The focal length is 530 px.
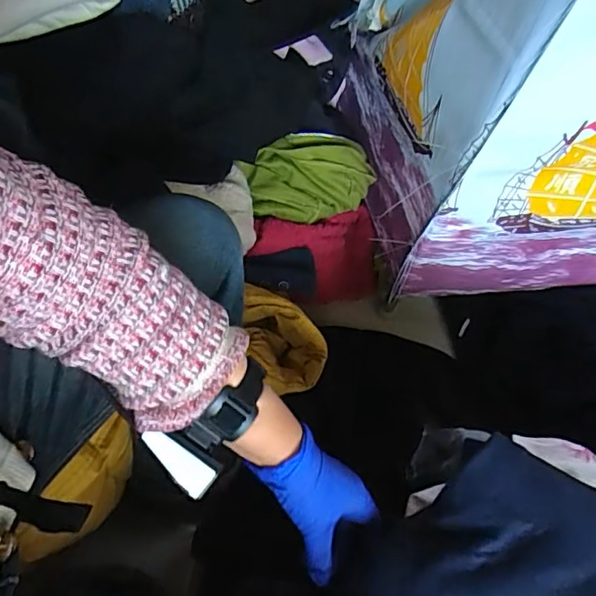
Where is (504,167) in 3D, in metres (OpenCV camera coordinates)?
(0.239, -0.153, 0.599)

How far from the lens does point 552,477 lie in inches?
17.36

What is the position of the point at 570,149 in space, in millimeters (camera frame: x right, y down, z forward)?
(305, -168, 576)

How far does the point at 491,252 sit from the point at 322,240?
261mm

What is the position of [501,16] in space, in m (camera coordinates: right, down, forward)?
(0.195, -0.269, 0.474)

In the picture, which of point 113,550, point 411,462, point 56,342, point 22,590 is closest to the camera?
point 56,342

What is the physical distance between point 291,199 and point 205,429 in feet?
1.58

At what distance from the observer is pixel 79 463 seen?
0.61 m

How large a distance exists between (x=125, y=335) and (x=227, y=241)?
0.17m

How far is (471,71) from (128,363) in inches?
17.87

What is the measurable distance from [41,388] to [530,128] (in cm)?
54.1

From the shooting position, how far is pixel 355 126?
86.8 centimetres

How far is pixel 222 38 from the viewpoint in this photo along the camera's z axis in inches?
27.39

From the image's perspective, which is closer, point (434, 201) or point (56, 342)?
point (56, 342)

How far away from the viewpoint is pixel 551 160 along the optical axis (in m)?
0.59

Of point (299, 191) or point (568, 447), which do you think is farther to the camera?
point (299, 191)

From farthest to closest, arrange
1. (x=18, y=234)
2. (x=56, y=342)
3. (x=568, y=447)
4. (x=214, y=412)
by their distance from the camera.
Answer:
(x=568, y=447) → (x=214, y=412) → (x=56, y=342) → (x=18, y=234)

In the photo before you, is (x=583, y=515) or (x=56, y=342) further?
(x=583, y=515)

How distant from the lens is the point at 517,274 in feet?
2.80

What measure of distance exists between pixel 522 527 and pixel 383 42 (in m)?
0.62

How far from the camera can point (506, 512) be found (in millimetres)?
434

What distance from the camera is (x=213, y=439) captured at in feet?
1.40

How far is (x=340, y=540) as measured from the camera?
50.1 cm
